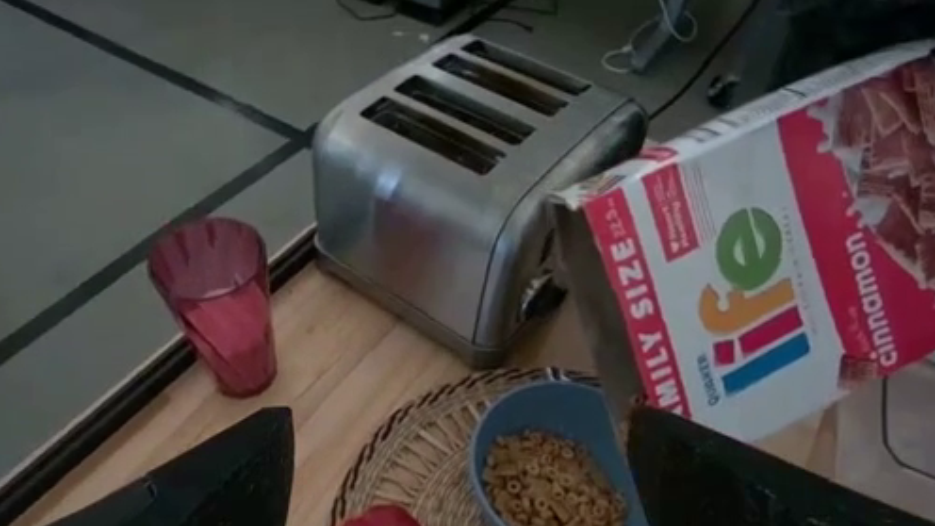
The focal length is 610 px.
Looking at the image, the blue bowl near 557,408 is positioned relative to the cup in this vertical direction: down.
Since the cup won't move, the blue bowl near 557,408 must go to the left in the image to meet it.
